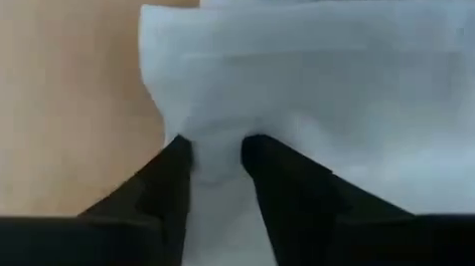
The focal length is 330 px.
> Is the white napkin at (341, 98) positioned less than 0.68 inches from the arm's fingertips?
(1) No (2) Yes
(1) No
